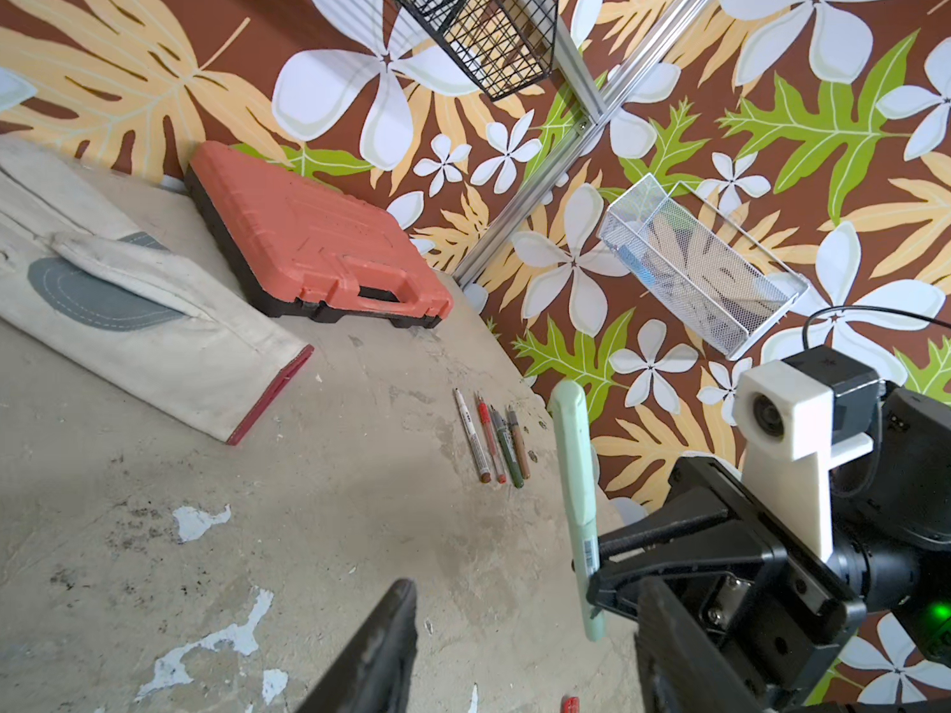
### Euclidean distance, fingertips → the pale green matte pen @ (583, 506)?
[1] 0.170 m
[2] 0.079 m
[2] 0.079 m

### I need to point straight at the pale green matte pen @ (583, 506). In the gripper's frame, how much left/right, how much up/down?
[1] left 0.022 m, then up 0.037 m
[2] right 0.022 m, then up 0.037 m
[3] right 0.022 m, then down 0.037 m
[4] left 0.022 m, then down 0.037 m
[3] right 0.022 m, then down 0.037 m

